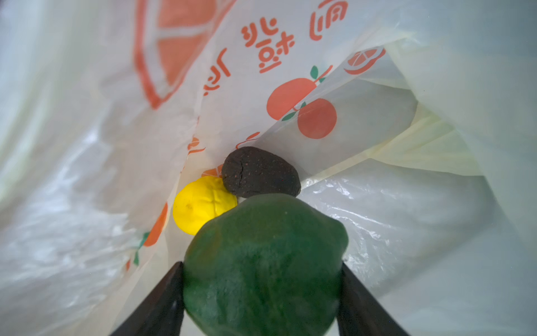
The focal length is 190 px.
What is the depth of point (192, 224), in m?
0.206
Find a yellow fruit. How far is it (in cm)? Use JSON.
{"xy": [204, 200], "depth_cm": 20.7}
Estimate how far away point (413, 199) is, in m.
0.175
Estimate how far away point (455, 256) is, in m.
0.160
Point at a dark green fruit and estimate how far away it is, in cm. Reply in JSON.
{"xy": [263, 261], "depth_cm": 7.0}
